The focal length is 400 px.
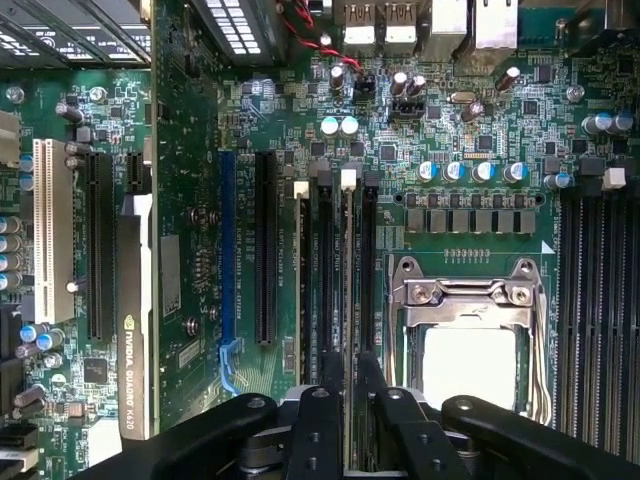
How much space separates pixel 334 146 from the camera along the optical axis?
188 millimetres

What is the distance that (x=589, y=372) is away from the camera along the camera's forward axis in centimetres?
18.5

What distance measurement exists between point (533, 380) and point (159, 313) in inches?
6.62

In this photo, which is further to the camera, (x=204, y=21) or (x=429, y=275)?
(x=429, y=275)

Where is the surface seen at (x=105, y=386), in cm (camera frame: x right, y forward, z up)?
(-10.8, 19.6, -7.1)

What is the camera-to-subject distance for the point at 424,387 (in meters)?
0.184

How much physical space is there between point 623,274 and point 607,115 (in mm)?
74

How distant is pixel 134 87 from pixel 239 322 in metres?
0.126

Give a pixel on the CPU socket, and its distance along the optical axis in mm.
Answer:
(468, 330), 183 mm

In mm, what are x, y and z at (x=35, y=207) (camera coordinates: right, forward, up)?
(-131, 179, 17)

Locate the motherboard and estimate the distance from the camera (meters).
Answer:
[480,119], 0.185 meters

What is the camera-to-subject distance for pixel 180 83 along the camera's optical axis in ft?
0.445

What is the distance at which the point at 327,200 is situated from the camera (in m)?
0.179

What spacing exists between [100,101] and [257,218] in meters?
0.097

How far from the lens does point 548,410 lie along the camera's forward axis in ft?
0.602

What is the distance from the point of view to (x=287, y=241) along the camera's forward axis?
0.623 feet

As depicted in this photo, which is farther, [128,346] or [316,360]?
[316,360]

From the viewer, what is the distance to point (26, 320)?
19.0 centimetres
